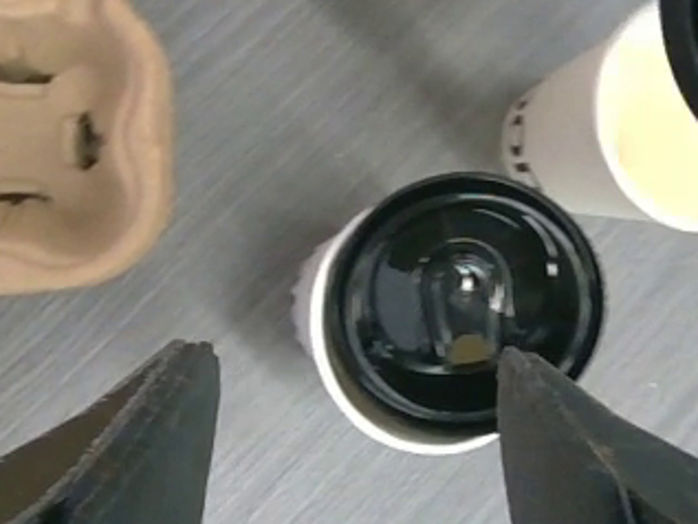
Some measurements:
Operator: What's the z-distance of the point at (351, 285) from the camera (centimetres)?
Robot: About 27.8 cm from the camera.
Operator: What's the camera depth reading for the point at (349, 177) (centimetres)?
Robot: 39.4 cm from the camera.
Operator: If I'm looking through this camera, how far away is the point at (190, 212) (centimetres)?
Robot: 37.6 cm, roughly.
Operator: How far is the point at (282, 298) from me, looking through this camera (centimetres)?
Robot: That's 38.7 cm.
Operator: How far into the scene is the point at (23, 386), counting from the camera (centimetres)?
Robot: Around 36.0 cm.
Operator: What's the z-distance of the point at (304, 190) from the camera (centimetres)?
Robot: Close to 38.9 cm.
